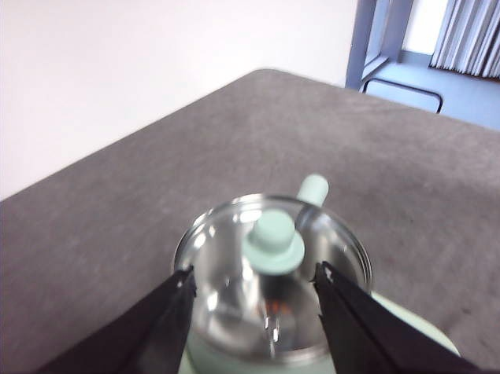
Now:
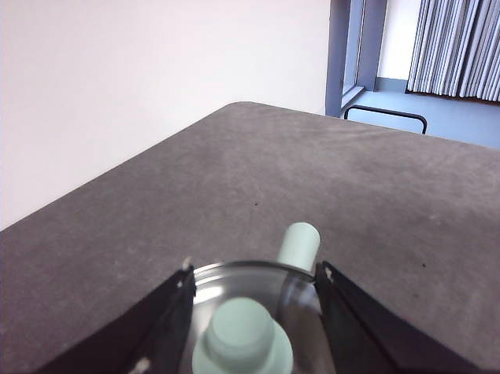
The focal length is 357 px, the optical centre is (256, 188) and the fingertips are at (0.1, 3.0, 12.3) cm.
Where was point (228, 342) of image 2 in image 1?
[267, 232]
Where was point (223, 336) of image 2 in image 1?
[264, 228]
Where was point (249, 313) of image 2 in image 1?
[281, 218]
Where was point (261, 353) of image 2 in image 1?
[286, 243]
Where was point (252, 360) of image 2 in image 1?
[280, 246]
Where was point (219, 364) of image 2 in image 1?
[258, 247]
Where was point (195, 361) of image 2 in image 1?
[242, 246]
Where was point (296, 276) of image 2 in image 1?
[310, 209]
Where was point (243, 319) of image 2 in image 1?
[277, 221]
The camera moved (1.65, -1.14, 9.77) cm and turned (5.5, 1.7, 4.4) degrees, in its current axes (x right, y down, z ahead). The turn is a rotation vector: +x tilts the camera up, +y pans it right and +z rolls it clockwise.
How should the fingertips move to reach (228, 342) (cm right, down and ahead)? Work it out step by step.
In image 1: (267, 232)
Lens distortion: small
With the camera's turn undone = (267, 232) rotated by (-5.5, -1.7, -4.4) degrees = (261, 267)
Disparity in y = 267 − 342 = -75 px
Pixels from centre = 267 − 188 = 79 px
Depth = (focal length × move down − pixels from centre × move ahead) ÷ disparity = (357 × (-1.14) − 79 × 9.77) ÷ (-75) = (-406.98 − 771.83) ÷ (-75) = -1178.81 ÷ (-75) = 15.7 cm
Right of the camera = (x − centre x) × depth ÷ focal length = (228 − 256) × 15.7 ÷ 357 = -1.2 cm
Down from the camera = (y − centre y) × depth ÷ focal length = (342 − 188) × 15.7 ÷ 357 = 6.8 cm
Offset = (right, down, depth) − fingertips = (-1.2, 6.8, 15.7) − (0.1, 3.0, 12.3) = (-1.3, 3.8, 3.4) cm
If I closed now, would that point be between the fingertips? no
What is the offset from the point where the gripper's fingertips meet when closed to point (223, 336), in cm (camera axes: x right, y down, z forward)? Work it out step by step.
In image 1: (264, 228)
Lens distortion: small
With the camera's turn undone = (264, 228) rotated by (-5.5, -1.7, -4.4) degrees = (258, 263)
Disparity in y = 263 − 336 = -73 px
Pixels from centre = 263 − 188 = 75 px
Depth = (focal length × move down − pixels from centre × move ahead) ÷ disparity = (357 × (-1.14) − 75 × 9.77) ÷ (-73) = (-406.98 − 732.75) ÷ (-73) = -1139.73 ÷ (-73) = 15.6 cm
Right of the camera = (x − centre x) × depth ÷ focal length = (223 − 256) × 15.6 ÷ 357 = -1.4 cm
Down from the camera = (y − centre y) × depth ÷ focal length = (336 − 188) × 15.6 ÷ 357 = 6.5 cm
Offset = (right, down, depth) − fingertips = (-1.4, 6.5, 15.6) − (0.1, 3.0, 12.3) = (-1.5, 3.5, 3.3) cm
If I closed now, would that point be between the fingertips? no
